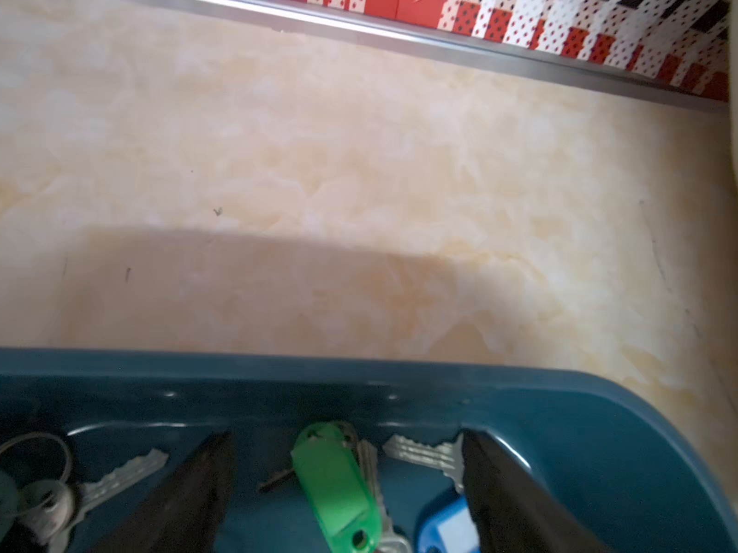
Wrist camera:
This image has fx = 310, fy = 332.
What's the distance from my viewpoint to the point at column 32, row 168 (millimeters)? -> I'd estimate 133mm.
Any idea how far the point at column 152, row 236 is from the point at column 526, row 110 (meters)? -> About 0.258m, straight-line.
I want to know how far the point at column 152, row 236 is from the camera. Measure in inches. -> Looks like 5.5in.
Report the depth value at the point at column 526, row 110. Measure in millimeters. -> Somewhere near 238mm.
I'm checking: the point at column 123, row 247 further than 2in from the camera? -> Yes
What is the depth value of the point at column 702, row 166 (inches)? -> Roughly 10.7in from the viewpoint.
